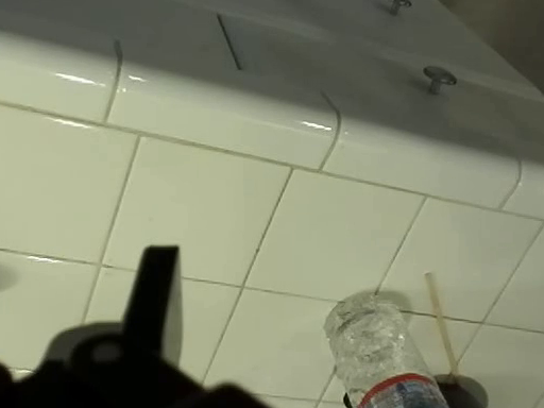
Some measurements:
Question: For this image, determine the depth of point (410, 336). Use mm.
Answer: 604 mm.

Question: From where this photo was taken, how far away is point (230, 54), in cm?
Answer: 53.1 cm.

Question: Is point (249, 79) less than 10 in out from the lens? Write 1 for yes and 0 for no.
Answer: 0

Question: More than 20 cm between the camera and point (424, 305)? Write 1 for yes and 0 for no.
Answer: 1

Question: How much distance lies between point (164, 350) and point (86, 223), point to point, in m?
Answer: 0.390 m.

